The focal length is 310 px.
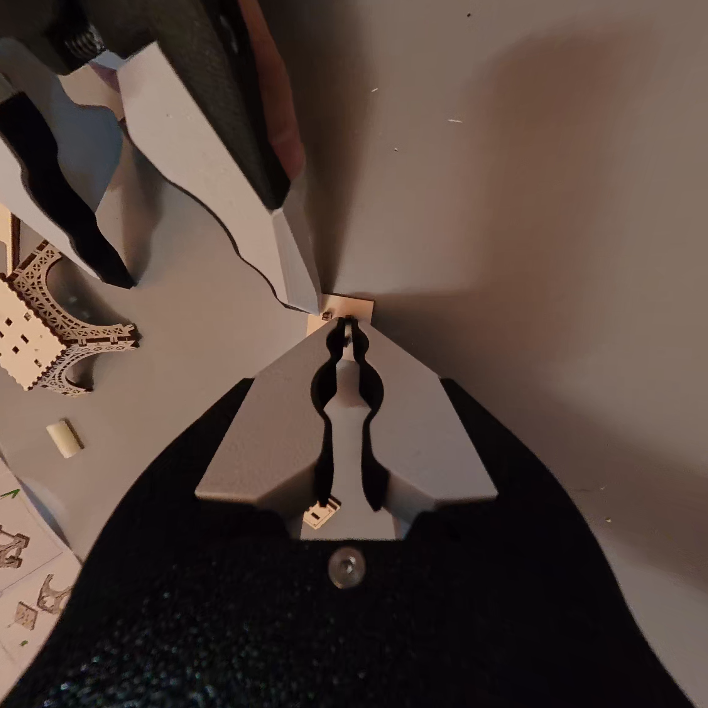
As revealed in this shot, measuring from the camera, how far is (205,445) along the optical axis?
7.5 centimetres

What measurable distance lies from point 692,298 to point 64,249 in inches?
10.31

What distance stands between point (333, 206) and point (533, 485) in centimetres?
13.0

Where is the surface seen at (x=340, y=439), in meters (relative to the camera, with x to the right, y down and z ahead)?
(-0.008, 0.050, 0.180)

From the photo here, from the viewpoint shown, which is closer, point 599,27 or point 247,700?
point 247,700

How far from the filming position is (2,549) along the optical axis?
236 mm

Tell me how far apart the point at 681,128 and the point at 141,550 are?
0.201 metres

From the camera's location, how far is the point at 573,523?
6.1cm

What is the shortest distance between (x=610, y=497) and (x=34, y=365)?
0.311 m

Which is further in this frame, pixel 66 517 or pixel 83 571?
pixel 66 517

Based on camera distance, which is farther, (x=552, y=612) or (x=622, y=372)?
(x=622, y=372)

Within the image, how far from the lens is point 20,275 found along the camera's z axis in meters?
0.157

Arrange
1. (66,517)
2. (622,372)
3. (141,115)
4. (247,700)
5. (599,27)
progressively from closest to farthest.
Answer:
(247,700) < (141,115) < (599,27) < (622,372) < (66,517)

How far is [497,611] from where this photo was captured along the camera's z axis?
0.046 m

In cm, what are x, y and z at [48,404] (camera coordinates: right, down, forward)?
(-21.4, 3.5, 21.4)

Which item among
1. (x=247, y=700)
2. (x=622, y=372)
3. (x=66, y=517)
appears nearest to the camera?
(x=247, y=700)

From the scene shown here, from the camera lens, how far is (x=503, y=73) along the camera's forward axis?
4.59 inches

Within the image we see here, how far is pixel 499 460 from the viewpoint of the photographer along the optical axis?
0.072 m

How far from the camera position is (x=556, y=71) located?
114mm

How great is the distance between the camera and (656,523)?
0.160 metres

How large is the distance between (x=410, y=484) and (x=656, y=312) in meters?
0.139

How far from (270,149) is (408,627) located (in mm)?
105

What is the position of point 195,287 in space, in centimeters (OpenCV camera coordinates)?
(-8.6, -3.6, 16.7)
